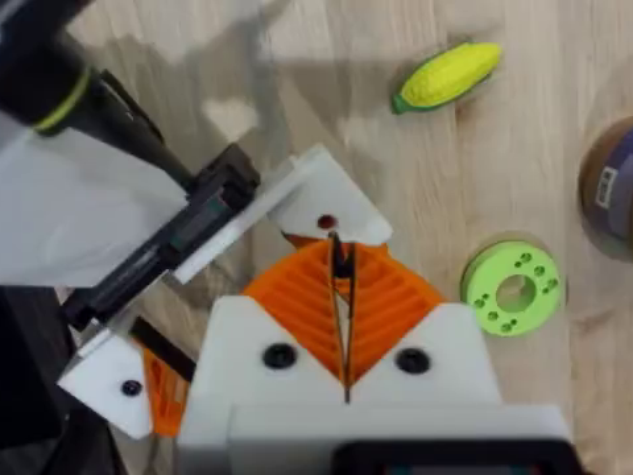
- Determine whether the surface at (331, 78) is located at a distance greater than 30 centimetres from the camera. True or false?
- true
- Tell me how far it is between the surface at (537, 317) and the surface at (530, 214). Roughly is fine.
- 9 centimetres
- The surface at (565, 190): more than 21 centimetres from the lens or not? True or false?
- true
